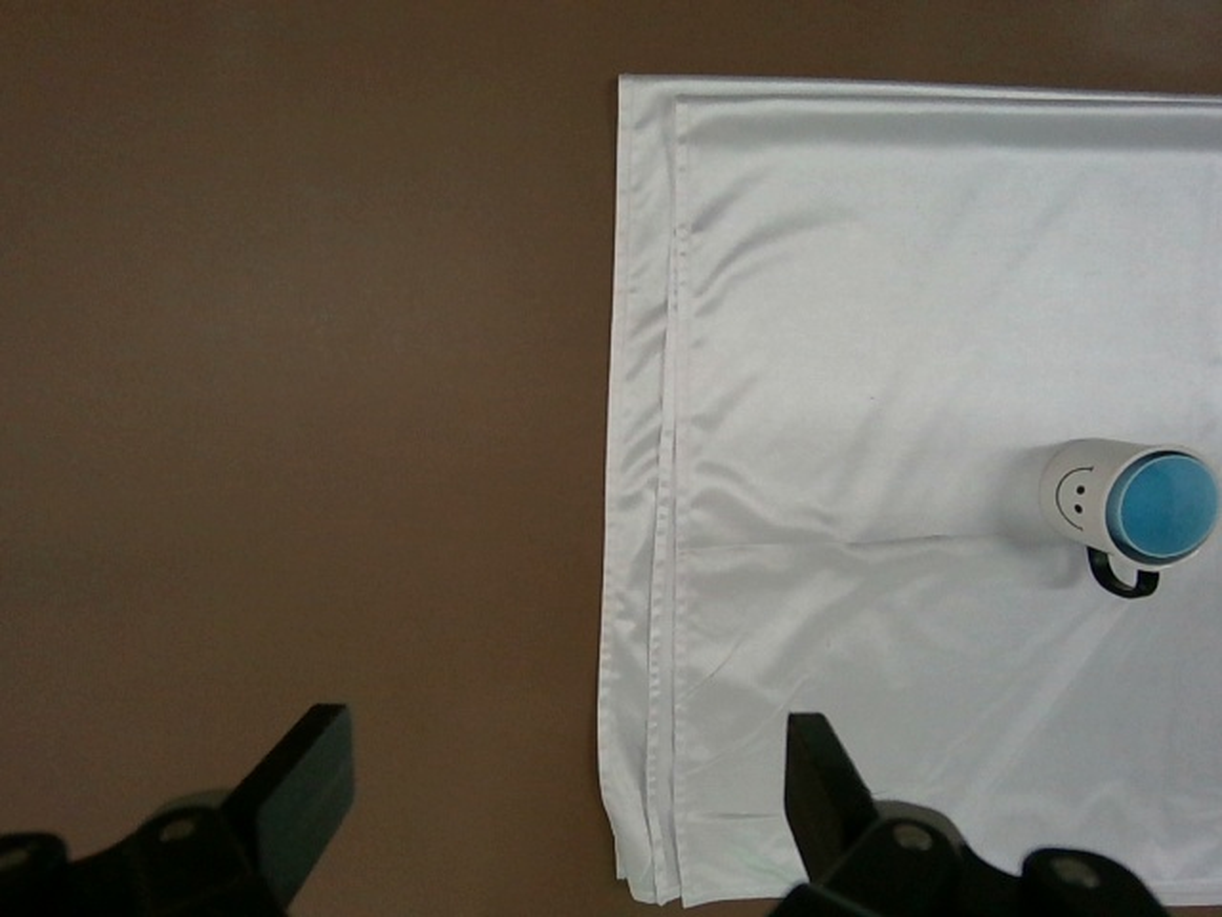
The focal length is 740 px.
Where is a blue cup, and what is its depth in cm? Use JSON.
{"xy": [1165, 497], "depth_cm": 53.5}
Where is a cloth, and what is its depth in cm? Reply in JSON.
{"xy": [888, 291], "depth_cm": 59.4}
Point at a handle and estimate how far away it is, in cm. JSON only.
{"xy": [1148, 577], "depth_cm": 57.2}
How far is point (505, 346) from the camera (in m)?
0.59
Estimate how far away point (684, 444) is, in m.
0.61
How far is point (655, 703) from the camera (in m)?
0.63
